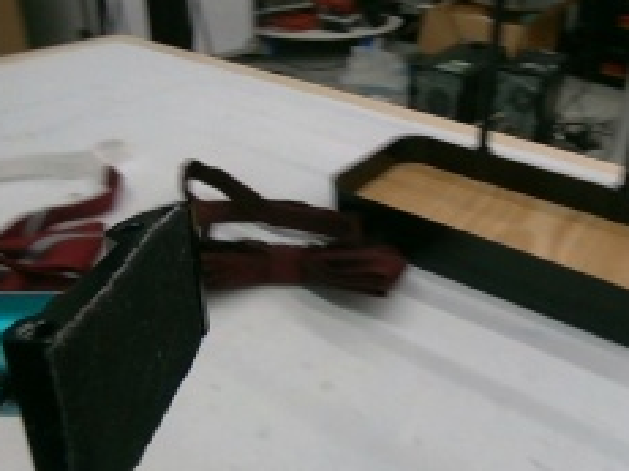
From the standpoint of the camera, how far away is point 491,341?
26.1 cm

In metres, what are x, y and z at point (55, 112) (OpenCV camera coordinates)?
(-0.209, -0.101, 0.507)

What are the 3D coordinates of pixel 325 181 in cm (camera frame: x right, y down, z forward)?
(0.8, -3.7, 39.8)

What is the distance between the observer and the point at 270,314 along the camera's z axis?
11.09 inches

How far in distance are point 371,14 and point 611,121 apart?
1.419m

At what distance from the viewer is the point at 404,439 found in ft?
0.720

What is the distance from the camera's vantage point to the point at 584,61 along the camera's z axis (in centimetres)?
252.5

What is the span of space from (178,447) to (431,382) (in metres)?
0.099

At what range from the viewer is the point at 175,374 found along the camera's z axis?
9.2 cm

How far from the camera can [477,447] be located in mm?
215

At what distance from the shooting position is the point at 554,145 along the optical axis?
1967mm

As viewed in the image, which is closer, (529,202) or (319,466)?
(319,466)

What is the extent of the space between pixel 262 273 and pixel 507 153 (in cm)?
23.7

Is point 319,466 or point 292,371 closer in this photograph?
point 319,466

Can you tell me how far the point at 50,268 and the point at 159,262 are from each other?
227 millimetres

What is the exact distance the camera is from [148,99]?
53.3 centimetres

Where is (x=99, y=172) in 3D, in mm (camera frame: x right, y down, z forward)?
(-137, -41, 399)

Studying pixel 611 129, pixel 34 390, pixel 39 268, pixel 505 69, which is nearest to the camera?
pixel 34 390

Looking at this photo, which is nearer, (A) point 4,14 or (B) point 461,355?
(B) point 461,355

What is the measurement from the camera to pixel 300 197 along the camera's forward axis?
0.379m

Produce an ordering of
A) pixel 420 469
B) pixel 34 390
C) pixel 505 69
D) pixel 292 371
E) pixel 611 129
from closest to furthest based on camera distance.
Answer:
1. pixel 34 390
2. pixel 420 469
3. pixel 292 371
4. pixel 505 69
5. pixel 611 129

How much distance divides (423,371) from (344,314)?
4.9 cm

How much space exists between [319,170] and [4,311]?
0.340m
